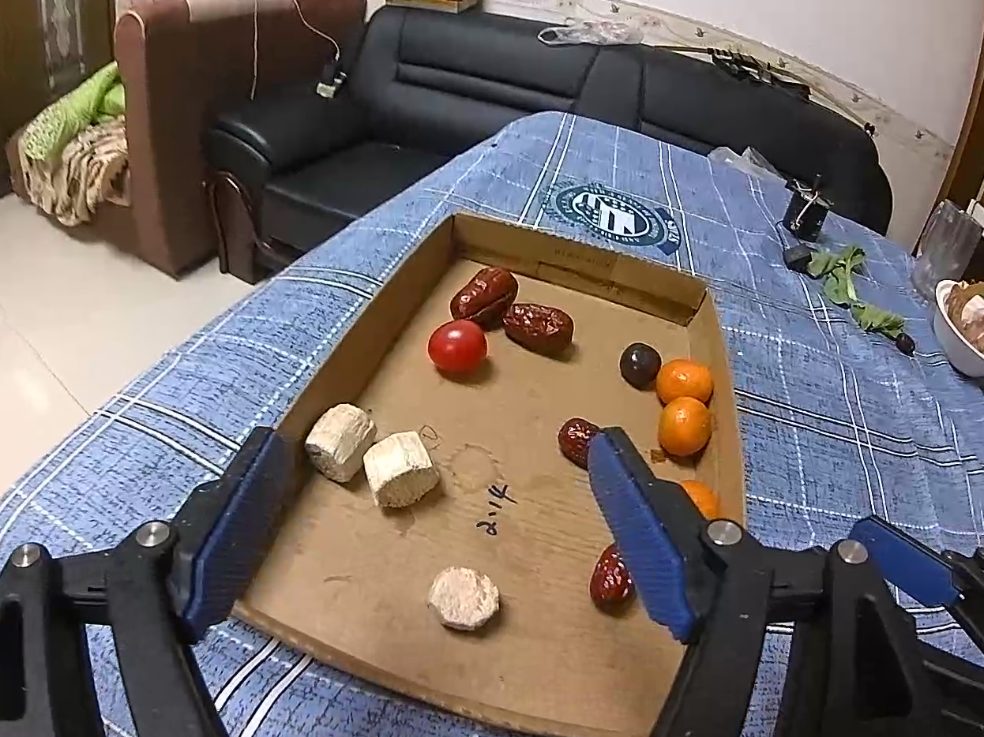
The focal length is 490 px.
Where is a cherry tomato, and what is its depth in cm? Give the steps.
Position in the image: (456, 346)
Endpoints: (427, 346), (486, 346)
Size in pixels = 486 − 427 = 59 px
Physical size ≈ 3.2 cm
Depth = focal length × physical size ÷ size in pixels = 490 × 3.2 ÷ 59 = 26.6 cm
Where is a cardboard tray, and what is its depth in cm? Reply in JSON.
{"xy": [347, 574], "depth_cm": 17.8}
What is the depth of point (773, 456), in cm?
24.5
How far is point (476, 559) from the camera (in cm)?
18.9
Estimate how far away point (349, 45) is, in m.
1.584
